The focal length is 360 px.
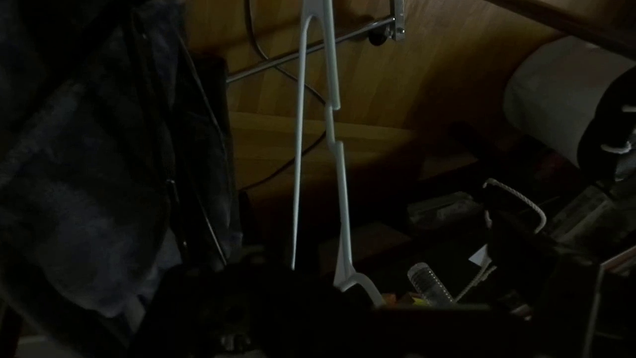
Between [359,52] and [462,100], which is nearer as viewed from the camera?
[359,52]

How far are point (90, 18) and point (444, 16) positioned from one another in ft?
3.36

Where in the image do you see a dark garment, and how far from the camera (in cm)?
(90, 214), 20.6 cm

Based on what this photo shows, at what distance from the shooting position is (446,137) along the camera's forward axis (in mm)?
1367

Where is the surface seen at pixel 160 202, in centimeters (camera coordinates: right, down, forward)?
(-10.6, 1.5, 24.1)

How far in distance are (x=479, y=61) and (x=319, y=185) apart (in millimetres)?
673

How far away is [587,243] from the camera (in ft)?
4.86

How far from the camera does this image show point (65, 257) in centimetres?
21.1

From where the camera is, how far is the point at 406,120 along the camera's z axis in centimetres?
123.9

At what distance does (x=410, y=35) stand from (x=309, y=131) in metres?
0.40

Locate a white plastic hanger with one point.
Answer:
(343, 189)

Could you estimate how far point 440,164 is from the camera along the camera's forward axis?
4.765 ft

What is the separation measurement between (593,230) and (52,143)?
1767 millimetres

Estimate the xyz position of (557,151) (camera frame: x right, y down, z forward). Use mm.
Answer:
(814, -99, 1251)

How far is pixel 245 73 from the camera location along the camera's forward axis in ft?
2.92

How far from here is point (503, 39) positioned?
3.894 feet

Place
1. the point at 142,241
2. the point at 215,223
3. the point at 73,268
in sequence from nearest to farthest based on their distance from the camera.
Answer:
the point at 73,268, the point at 142,241, the point at 215,223

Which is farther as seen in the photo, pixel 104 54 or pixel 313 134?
pixel 313 134

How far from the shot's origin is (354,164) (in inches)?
50.02
